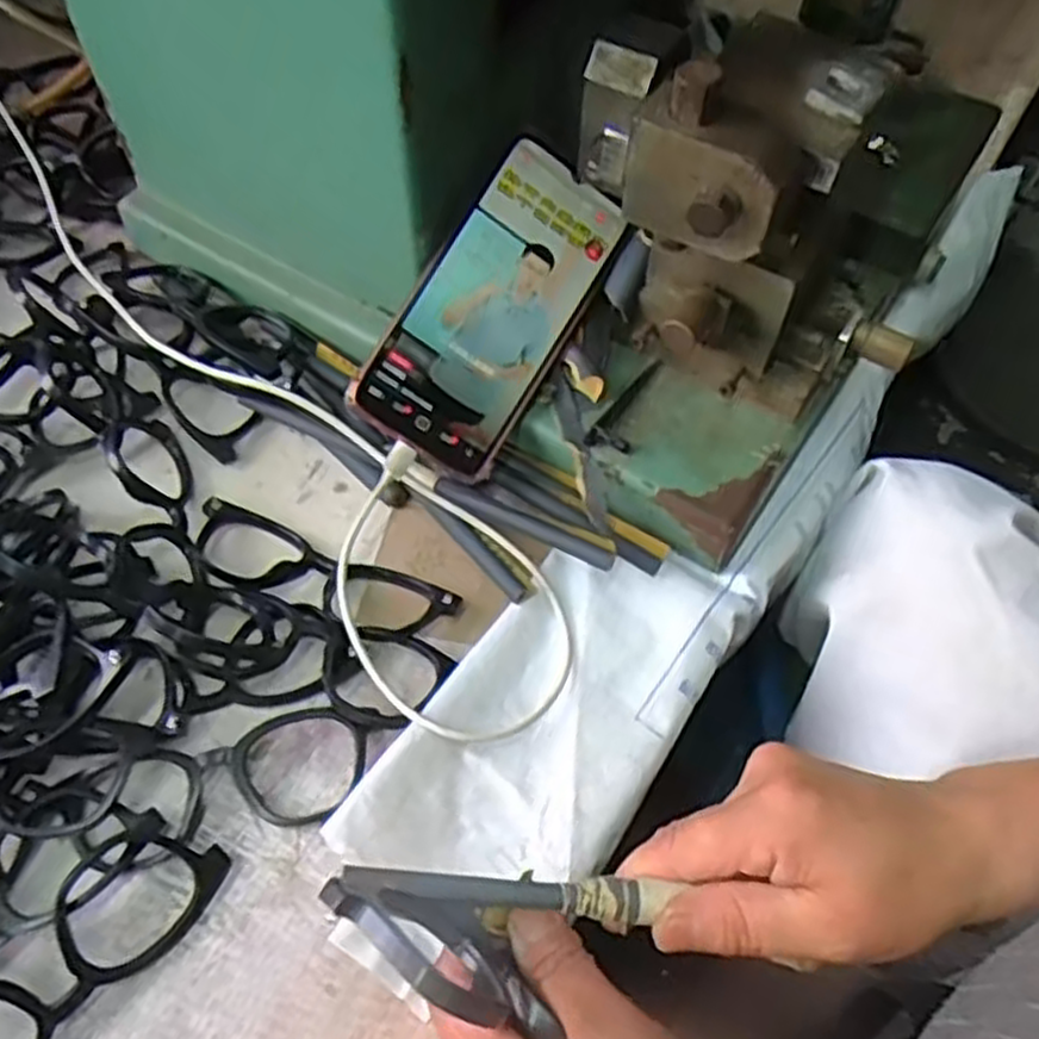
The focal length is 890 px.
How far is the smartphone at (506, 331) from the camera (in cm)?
44.1
